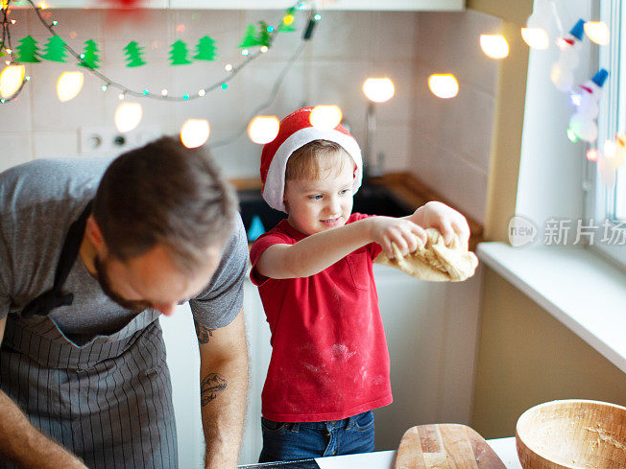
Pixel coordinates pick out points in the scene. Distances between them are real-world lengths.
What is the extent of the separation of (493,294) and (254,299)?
64 cm

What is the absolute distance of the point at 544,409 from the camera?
133 cm

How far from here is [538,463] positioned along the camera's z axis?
1.18m

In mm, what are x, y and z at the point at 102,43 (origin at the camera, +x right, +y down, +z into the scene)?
(-589, -535, 2307)

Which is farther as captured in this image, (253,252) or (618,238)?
(618,238)

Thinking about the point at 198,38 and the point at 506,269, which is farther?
the point at 198,38

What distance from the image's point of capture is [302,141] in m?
1.40

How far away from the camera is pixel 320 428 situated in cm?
152

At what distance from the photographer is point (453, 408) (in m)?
2.34

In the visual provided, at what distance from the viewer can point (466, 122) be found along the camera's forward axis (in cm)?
225

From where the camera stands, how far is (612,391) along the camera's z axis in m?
1.71

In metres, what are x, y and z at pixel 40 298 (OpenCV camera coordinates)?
(-0.39, 0.09, 1.20)

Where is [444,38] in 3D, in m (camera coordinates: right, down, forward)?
(0.38, -0.57, 2.36)

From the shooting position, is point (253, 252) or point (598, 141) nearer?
point (253, 252)

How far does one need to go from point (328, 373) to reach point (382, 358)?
12 cm

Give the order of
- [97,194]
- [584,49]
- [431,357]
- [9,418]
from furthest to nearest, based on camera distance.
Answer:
[431,357], [584,49], [9,418], [97,194]

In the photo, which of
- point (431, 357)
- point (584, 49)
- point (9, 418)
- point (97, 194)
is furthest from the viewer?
point (431, 357)

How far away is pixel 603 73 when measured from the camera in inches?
68.8

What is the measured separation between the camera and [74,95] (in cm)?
234

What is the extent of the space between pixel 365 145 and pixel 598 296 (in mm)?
1018

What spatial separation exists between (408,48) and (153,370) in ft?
4.85

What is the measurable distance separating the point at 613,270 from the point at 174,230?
52.6 inches

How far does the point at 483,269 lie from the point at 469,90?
1.60ft
